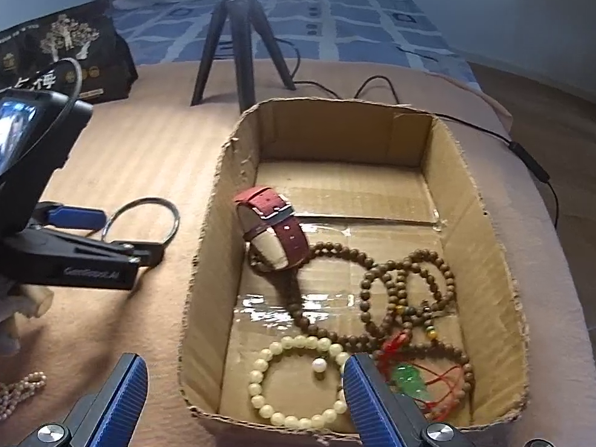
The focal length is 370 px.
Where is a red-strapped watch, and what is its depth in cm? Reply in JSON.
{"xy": [264, 211], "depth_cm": 22.3}
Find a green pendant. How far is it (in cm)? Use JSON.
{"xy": [405, 374], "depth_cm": 19.9}
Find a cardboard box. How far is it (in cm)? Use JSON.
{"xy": [342, 159], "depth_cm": 33.0}
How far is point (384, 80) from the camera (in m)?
0.447
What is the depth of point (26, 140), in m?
0.158
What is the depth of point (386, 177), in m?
0.312
